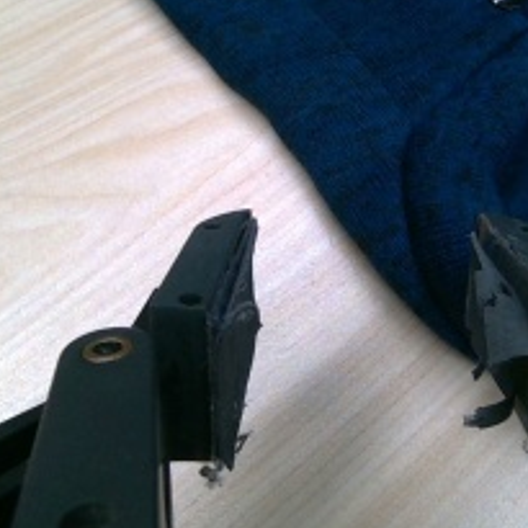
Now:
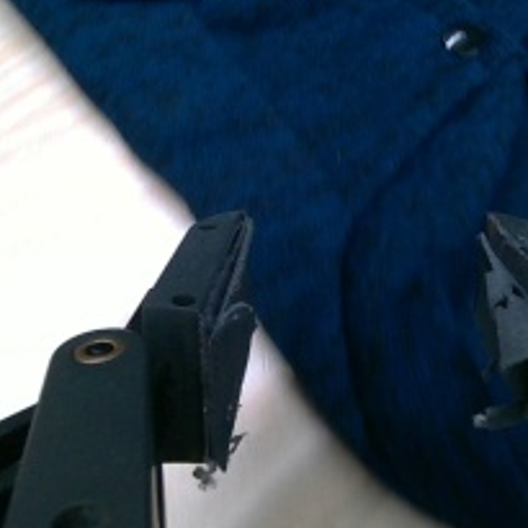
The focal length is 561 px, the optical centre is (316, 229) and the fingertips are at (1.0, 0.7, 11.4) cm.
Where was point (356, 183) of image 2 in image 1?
[415, 98]
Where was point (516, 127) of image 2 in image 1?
out of view
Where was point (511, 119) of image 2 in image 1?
out of view
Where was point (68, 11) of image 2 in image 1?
out of view
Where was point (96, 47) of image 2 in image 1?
out of view
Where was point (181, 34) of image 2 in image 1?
out of view
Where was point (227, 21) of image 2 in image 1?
out of view
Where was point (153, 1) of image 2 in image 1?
out of view
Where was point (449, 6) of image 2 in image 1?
out of view
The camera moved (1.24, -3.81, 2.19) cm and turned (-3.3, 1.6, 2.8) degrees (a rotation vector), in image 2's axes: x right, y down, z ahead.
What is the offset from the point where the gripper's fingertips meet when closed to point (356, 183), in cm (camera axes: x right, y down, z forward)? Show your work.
In image 1: (415, 98)
Lens distortion: small
Corrected for the turn = (415, 98) rotated by (3.3, -1.6, -2.8) degrees = (393, 60)
Disparity in y = 60 - 183 = -123 px
Pixels from centre = 60 - 229 = -169 px
Depth = (focal length * move down - pixels from centre * move ahead) / disparity = (561 * (-3.81) - (-169) * 2.19) / (-123) = (-2137.41 - (-370.11)) / (-123) = -1767.3 / (-123) = 14.4 cm
Right of the camera = (x - centre x) * depth / focal length = (356 - 316) * 14.4 / 561 = 1.0 cm
Down from the camera = (y - centre y) * depth / focal length = (183 - 229) * 14.4 / 561 = -1.2 cm
Offset = (right, down, depth) - fingertips = (1.0, -1.2, 14.4) - (1.0, 0.7, 11.4) = (0.0, -1.9, 3.0) cm
Between the fingers? no
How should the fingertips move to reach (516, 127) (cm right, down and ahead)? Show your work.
In image 1: out of view, so can't triangulate
Estimated depth ~ 15.7 cm
Right of the camera = (x - centre x) * depth / focal length = (516 - 316) * 15.7 / 561 = 5.6 cm
Down from the camera = (y - centre y) * depth / focal length = (127 - 229) * 15.7 / 561 = -2.9 cm
Offset = (right, down, depth) - fingertips = (5.6, -2.9, 15.7) - (1.0, 0.7, 11.4) = (4.6, -3.6, 4.3) cm
Between the fingers? no
